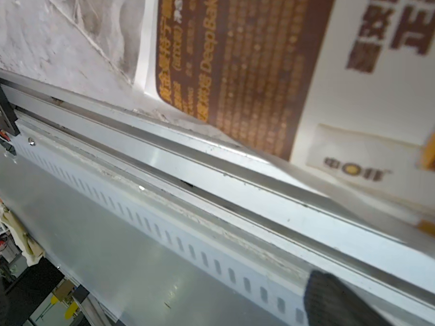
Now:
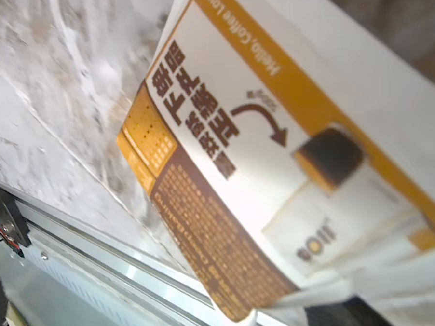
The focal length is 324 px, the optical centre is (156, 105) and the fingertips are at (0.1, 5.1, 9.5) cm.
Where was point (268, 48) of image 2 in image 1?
out of view
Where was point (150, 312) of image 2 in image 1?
[137, 185]
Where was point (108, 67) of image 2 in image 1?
out of view
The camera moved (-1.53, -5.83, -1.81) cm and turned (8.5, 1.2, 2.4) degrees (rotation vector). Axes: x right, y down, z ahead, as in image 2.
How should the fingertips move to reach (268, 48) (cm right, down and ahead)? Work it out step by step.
In image 1: out of view, so can't triangulate
Depth by eye ≈ 9.1 cm
Right of the camera = (x - centre x) × depth / focal length = (268 - 156) × 9.1 / 324 = 3.1 cm
Down from the camera = (y - centre y) × depth / focal length = (48 - 105) × 9.1 / 324 = -1.6 cm
Offset = (right, down, depth) - fingertips = (3.1, -1.6, 9.1) - (0.1, 5.1, 9.5) = (3.0, -6.7, -0.4) cm
Between the fingers? no
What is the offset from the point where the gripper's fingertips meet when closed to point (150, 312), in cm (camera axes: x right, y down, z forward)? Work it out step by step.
In image 1: (137, 185)
Lens distortion: small, but non-square pixels can throw off triangulation
Depth by eye ≈ 25.2 cm
Right of the camera ≈ -0.5 cm
Down from the camera ≈ 15.0 cm
Offset = (right, down, depth) - fingertips = (-0.5, 15.0, 25.2) - (0.1, 5.1, 9.5) = (-0.6, 9.9, 15.7) cm
Between the fingers? no
